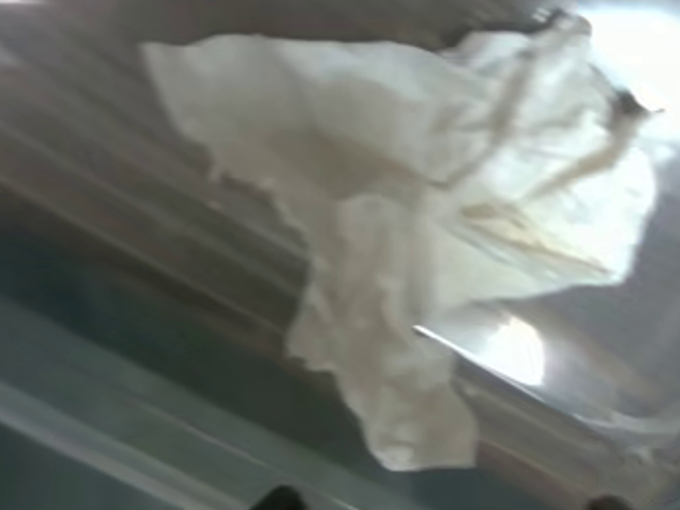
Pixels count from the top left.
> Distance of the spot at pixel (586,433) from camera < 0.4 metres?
yes
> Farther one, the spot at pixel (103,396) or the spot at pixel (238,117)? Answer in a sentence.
My answer is the spot at pixel (103,396).
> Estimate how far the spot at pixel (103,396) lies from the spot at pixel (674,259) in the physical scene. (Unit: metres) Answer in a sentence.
That's roughly 0.200 metres.
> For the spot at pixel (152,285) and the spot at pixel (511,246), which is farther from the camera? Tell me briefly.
Probably the spot at pixel (152,285).
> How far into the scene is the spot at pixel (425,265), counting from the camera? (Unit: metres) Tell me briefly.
Roughly 0.178 metres.
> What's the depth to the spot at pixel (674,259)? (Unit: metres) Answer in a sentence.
It's roughly 0.198 metres from the lens.
